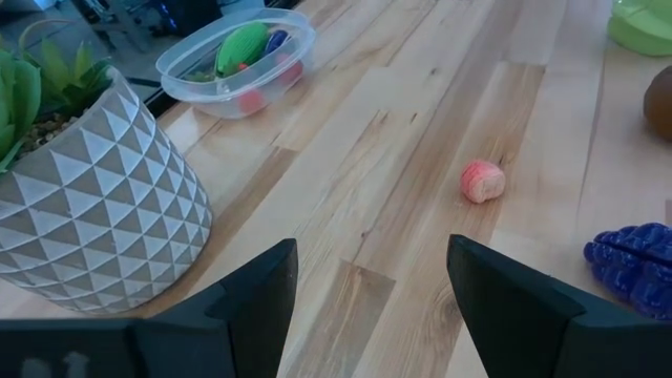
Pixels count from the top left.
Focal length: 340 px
Keeping the white patterned pot at (106,215) where it is, which way must the brown fruit at (654,113) be moved to reach it, right or left? -> left
Using the brown fruit at (654,113) as the anchor, say whether the small pink toy fruit at (481,180) is right or left of it in the image. -> left
Image-space vertical direction needed to move the brown fruit at (654,113) onto the white patterned pot at (106,215): up or down? -> down
Vertical direction only, in the image: which way is the small pink toy fruit at (481,180) from the brown fruit at (654,113), up or down? -> down
